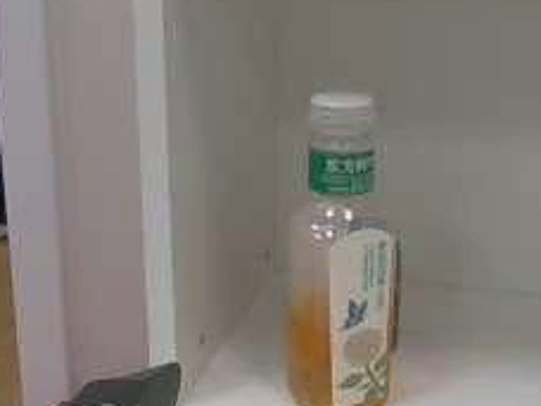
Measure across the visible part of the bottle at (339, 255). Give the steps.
Physical span ≈ 6.6 cm
Opposite edges: (287, 255), (394, 257)
Span in pixels = √((394 − 287)² + (257 − 255)²) = 107 px
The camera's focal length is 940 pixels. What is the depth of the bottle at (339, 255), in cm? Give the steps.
Distance from the camera = focal length × physical span ÷ span in pixels = 940 × 6.6 ÷ 107 = 58.0 cm
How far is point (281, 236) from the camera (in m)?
0.81
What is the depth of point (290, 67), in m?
0.77
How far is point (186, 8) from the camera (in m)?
0.56
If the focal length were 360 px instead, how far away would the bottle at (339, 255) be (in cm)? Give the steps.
Distance from the camera = focal length × physical span ÷ span in pixels = 360 × 6.6 ÷ 107 = 22.2 cm
